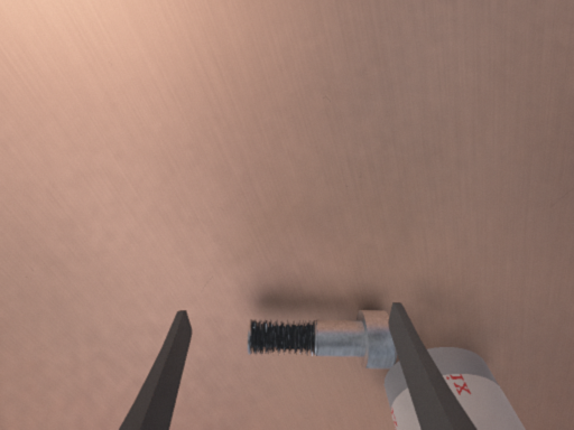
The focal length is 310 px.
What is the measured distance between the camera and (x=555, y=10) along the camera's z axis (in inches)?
3.49

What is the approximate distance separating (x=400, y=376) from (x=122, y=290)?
0.147 m

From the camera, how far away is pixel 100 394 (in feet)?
0.622

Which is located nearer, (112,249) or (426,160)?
(426,160)

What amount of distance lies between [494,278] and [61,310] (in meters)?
0.206

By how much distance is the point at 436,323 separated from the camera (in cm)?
15.4

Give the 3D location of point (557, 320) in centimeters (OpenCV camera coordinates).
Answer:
(13.3, 5.2, 15.2)

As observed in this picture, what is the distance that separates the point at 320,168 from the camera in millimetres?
114

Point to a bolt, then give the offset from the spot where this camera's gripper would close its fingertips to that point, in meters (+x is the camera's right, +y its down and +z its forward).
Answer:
(330, 338), offset (0.018, 0.015, 0.015)

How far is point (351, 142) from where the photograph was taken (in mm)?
109

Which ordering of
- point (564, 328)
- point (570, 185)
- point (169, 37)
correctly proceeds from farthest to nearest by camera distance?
1. point (564, 328)
2. point (570, 185)
3. point (169, 37)

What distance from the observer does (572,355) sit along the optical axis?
0.165 m

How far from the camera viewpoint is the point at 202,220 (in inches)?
4.95

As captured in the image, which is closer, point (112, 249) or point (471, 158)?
point (471, 158)

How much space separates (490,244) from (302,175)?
0.085m

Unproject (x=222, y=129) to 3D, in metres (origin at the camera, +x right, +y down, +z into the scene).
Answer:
(-0.022, -0.030, 0.107)

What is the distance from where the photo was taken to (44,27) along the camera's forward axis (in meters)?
0.093

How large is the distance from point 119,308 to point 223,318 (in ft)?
0.167
